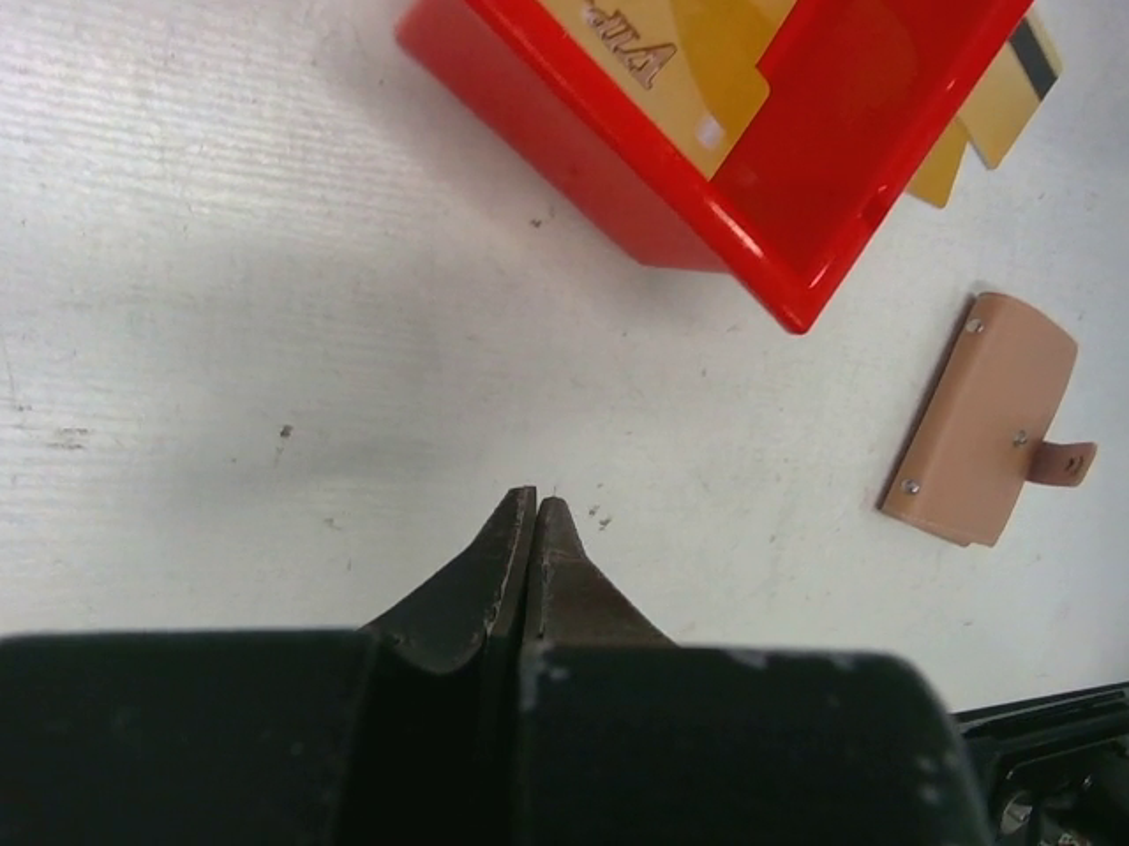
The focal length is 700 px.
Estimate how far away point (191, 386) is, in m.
0.188
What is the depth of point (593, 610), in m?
0.085
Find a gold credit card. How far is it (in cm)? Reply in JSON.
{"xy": [680, 57], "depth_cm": 20.9}
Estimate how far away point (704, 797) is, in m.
0.029
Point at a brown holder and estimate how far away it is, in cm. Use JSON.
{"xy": [978, 448], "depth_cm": 30.7}
